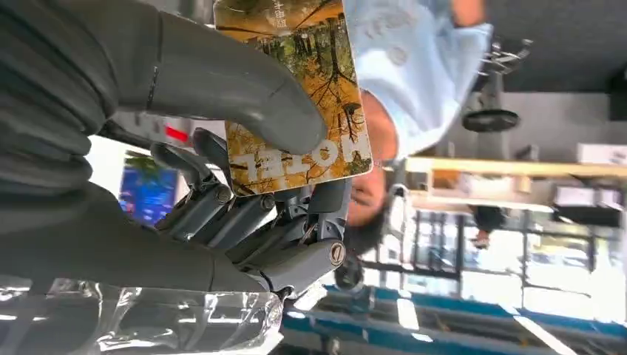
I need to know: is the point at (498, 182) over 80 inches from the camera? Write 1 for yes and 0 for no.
1
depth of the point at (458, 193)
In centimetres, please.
268.4 centimetres
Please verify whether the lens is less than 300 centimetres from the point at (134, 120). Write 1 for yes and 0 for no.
1
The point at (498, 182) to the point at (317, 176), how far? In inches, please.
116.7 inches
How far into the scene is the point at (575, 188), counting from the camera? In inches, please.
100.8 inches
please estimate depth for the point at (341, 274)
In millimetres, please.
1988 millimetres
